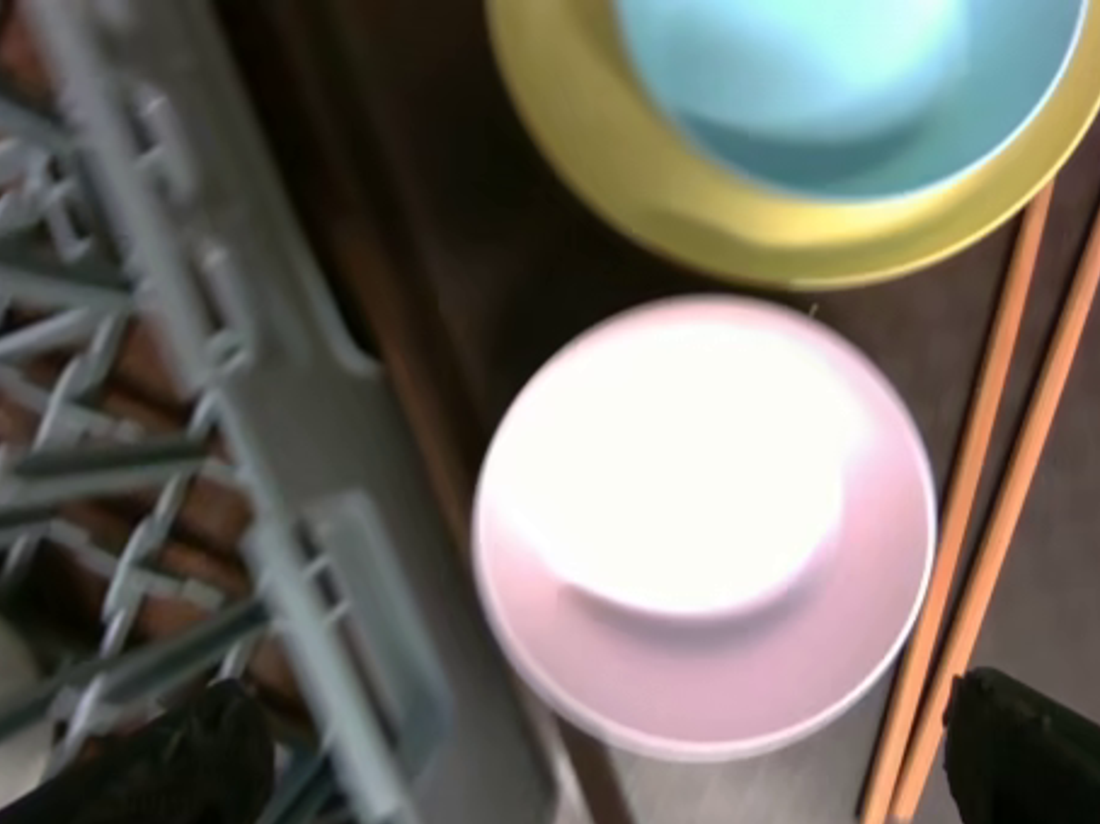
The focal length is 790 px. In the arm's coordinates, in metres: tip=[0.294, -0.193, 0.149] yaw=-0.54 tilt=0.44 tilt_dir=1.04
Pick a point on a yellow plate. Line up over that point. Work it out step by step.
Yellow plate: pixel (757, 238)
Going straight down, the gripper lands at: (597, 537)
Gap right in the image ≈ 0.046 m
Gap up in the image ≈ 0.091 m
Image right, in the arm's axes = (cos(yaw), sin(yaw)) = (cos(-0.54), sin(-0.54)) = (0.858, -0.514)
Image up, in the arm's axes = (-sin(yaw), cos(yaw)) = (0.514, 0.858)
Move = gap right × image right + gap up × image up = 0.046 × (0.858, -0.514) + 0.091 × (0.514, 0.858) = (0.086, 0.054) m
Goal = tip + move = (0.294, -0.193) + (0.086, 0.054) = (0.380, -0.139) m
Length of the move = √(0.086² + 0.054²) = 0.102 m
Lined up before the move (within 0.02 m)? 0.102 ≥ 0.02, so no
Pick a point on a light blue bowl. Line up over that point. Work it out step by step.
Light blue bowl: pixel (849, 98)
Going straight down, the gripper lands at: (597, 537)
Gap right in the image ≈ 0.074 m
Gap up in the image ≈ 0.134 m
Image right, in the arm's axes = (cos(yaw), sin(yaw)) = (cos(-0.54), sin(-0.54)) = (0.858, -0.514)
Image up, in the arm's axes = (-sin(yaw), cos(yaw)) = (0.514, 0.858)
Move = gap right × image right + gap up × image up = 0.074 × (0.858, -0.514) + 0.134 × (0.514, 0.858) = (0.132, 0.077) m
Goal = tip + move = (0.294, -0.193) + (0.132, 0.077) = (0.426, -0.116) m
Length of the move = √(0.132² + 0.077²) = 0.153 m
Lined up before the move (within 0.02 m)? 0.153 ≥ 0.02, so no
